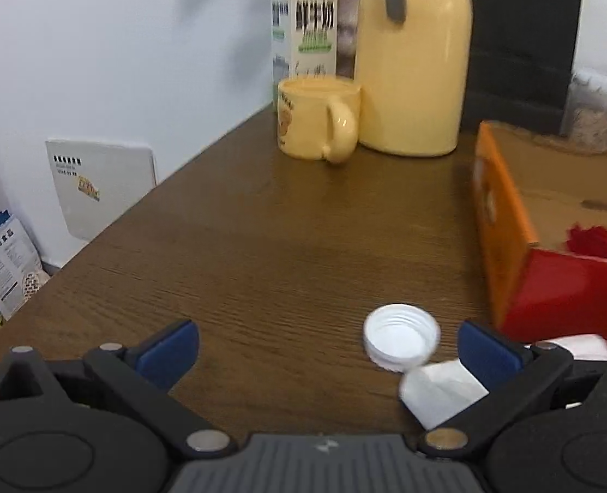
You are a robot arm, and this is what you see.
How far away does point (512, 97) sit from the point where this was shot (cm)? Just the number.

50.2

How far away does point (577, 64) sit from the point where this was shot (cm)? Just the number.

52.1

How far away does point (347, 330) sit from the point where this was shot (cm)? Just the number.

23.8

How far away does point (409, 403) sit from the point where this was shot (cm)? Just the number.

18.5

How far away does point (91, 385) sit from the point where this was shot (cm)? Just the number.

8.5

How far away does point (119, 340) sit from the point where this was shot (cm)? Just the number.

22.8

